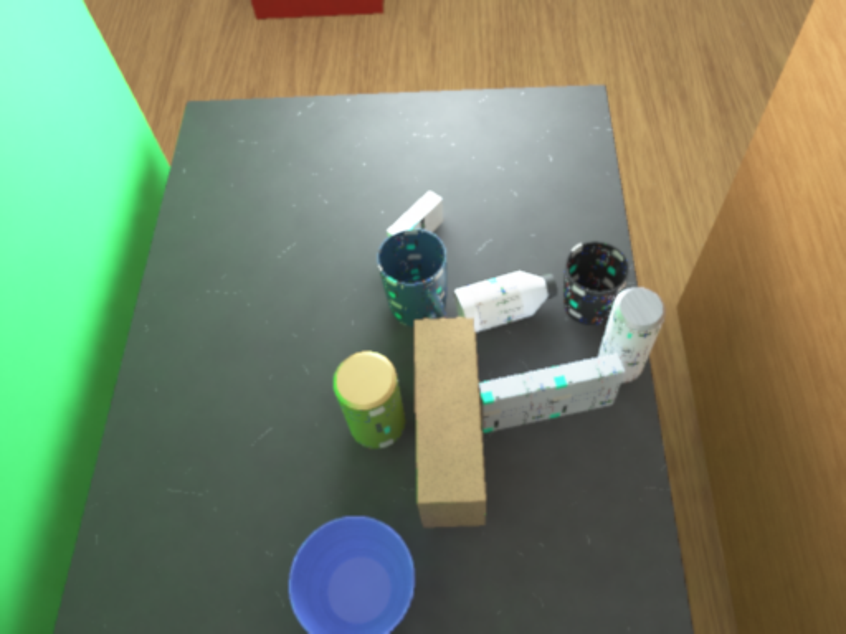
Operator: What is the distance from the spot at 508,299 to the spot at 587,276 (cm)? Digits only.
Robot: 12
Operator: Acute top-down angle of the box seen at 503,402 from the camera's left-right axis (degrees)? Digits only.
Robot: 12
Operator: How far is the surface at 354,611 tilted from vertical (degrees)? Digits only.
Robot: 90
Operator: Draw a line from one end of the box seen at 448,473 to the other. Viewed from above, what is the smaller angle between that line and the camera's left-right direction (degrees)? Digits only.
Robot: 89
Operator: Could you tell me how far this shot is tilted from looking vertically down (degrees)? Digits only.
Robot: 31
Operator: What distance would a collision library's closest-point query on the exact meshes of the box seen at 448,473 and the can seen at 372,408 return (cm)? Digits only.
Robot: 2
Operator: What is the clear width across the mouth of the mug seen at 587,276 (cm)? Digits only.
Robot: 7
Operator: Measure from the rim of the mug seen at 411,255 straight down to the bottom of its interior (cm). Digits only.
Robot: 10
